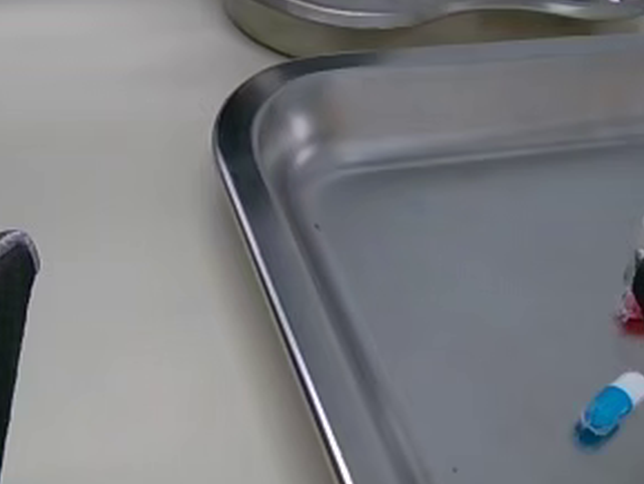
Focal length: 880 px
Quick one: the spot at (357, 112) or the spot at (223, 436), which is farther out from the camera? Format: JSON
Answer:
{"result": "spot at (357, 112)"}
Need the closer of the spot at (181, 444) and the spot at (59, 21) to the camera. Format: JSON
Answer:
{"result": "spot at (181, 444)"}
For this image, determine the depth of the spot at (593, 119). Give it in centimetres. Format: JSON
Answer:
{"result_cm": 28.7}
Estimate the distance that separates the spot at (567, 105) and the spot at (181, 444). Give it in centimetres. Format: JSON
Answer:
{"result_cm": 17.1}
